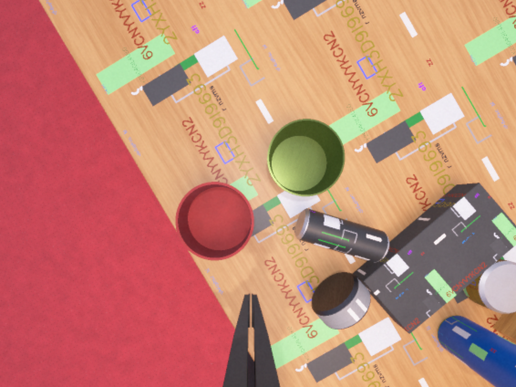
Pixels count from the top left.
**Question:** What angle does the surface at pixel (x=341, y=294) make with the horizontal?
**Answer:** 90°

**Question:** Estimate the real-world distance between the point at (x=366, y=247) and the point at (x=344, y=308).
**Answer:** 95 millimeters

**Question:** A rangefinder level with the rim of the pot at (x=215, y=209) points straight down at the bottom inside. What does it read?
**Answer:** 48 millimeters

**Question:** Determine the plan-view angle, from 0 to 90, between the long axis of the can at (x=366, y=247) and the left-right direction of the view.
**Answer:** 17°

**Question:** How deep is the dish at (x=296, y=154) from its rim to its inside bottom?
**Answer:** 44 millimeters

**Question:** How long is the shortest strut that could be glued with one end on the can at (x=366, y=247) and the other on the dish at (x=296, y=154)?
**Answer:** 22 millimeters

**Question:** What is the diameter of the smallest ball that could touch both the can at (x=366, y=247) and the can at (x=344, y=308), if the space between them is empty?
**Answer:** 27 millimeters

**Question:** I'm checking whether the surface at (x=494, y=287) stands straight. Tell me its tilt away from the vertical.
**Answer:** 90°

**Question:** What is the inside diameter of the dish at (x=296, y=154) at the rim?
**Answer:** 111 millimeters

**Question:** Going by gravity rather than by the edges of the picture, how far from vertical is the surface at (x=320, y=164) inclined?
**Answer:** 90°

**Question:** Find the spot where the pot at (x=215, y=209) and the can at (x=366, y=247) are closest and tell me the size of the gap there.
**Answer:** 72 millimeters

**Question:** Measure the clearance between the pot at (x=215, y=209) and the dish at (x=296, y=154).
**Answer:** 49 millimeters

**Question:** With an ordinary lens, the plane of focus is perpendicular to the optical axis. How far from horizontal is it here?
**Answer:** 3°

